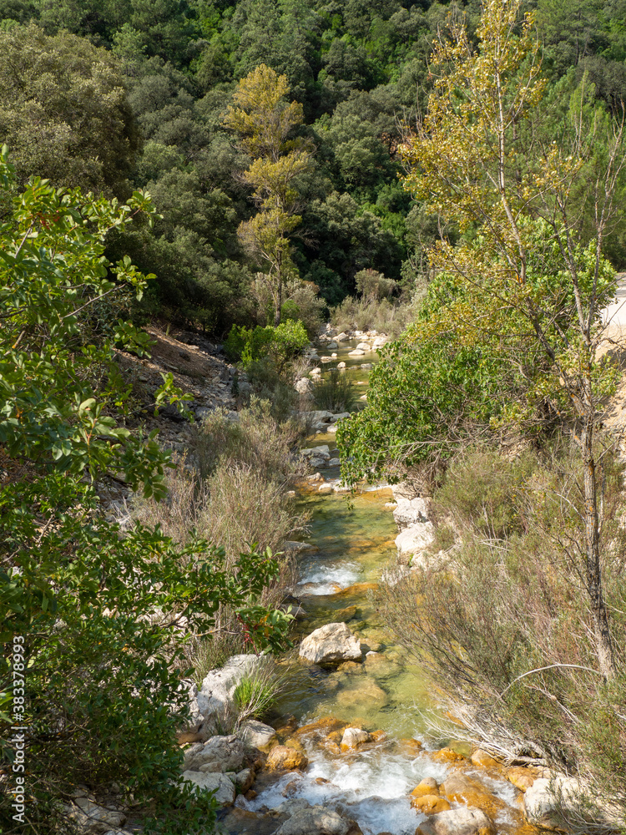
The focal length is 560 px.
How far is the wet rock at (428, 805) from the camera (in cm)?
351.8
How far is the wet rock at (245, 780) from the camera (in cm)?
375.0
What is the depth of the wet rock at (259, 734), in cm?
421.9
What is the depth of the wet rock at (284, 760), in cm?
401.6
